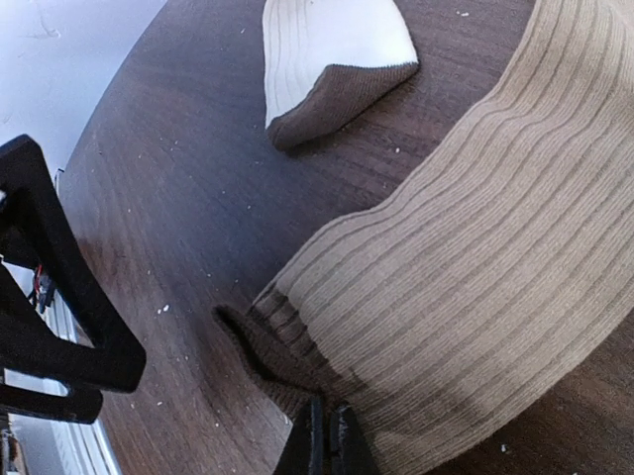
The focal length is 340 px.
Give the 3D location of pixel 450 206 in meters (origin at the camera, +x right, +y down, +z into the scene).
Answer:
(0.036, -0.008, 0.090)

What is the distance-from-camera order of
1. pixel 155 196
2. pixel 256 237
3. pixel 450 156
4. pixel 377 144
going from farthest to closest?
pixel 155 196, pixel 256 237, pixel 377 144, pixel 450 156

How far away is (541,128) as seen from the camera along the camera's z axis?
0.08 m

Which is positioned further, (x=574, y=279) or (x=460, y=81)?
(x=460, y=81)

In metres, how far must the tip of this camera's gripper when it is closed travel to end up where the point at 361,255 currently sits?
0.05

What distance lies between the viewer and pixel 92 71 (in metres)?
0.43

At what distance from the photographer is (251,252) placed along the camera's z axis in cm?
13.7

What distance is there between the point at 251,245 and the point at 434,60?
10.5 cm

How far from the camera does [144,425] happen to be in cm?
15.0

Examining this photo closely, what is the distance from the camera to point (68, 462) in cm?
20.0

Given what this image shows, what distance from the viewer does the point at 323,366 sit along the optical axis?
0.319ft

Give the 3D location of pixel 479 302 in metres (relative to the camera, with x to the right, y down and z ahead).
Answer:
(0.040, 0.017, 0.078)

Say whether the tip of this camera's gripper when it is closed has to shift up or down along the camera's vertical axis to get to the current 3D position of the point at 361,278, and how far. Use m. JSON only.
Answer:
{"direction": "up", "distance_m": 0.042}

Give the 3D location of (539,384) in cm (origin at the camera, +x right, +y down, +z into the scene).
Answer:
(5.5, 3.8, 6.7)

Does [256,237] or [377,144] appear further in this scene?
[256,237]

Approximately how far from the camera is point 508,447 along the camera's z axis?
6.7 centimetres

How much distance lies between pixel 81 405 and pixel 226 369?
0.06 m

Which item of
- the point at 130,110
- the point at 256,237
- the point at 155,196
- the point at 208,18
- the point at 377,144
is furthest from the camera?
the point at 130,110

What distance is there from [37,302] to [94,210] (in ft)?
0.65

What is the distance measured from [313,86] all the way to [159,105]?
0.611 ft

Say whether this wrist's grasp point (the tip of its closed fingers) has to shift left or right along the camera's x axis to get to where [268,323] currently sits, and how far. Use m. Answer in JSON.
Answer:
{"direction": "left", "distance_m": 0.021}

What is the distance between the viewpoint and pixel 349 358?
92 millimetres

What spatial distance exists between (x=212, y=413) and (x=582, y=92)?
18.2 centimetres

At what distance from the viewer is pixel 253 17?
0.681ft

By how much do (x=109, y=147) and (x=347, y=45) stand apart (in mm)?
295

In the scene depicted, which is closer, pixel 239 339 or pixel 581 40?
pixel 581 40

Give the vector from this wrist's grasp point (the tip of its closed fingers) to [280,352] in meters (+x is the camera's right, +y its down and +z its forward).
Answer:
(-0.016, -0.014, 0.018)
